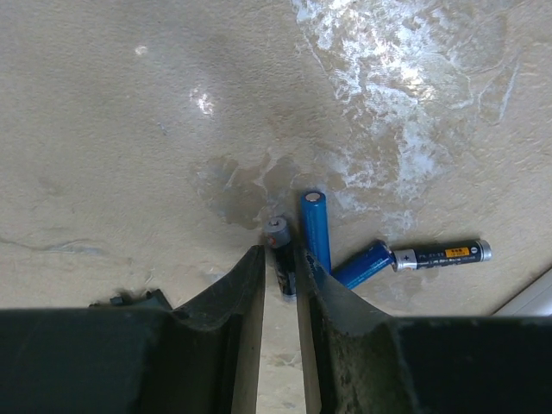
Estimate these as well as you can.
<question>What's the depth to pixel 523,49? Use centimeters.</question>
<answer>~11.2 cm.</answer>
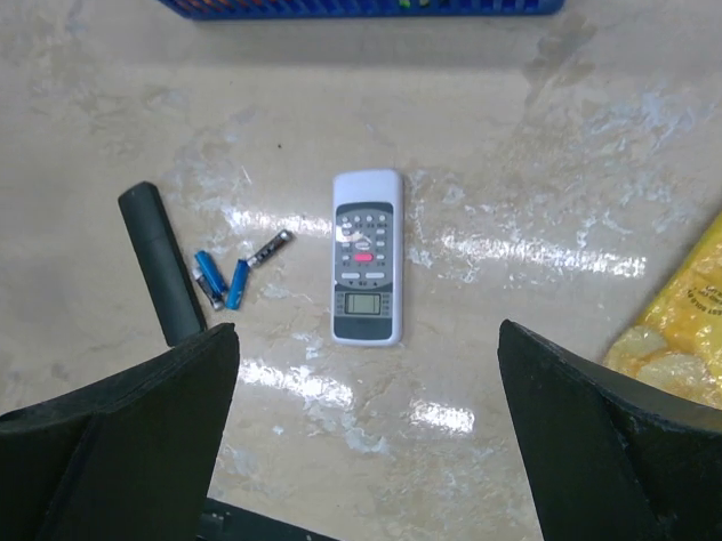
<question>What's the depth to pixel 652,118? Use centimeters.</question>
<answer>~29.8 cm.</answer>
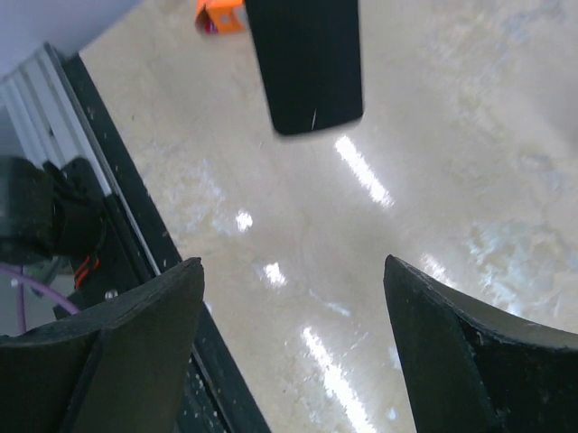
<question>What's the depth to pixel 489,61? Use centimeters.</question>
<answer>~34.6 cm.</answer>
